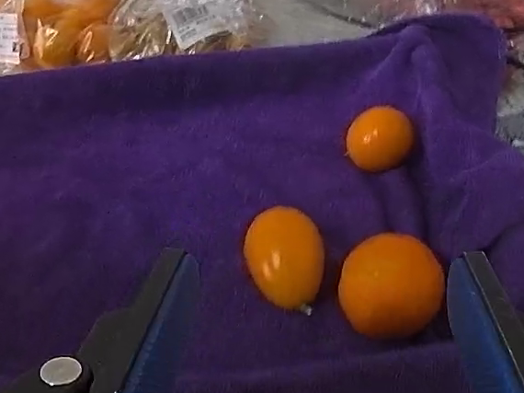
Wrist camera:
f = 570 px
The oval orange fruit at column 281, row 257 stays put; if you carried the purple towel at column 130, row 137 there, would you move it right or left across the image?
right
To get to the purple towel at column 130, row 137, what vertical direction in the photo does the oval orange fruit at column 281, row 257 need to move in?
up
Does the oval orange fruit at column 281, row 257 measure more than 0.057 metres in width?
No
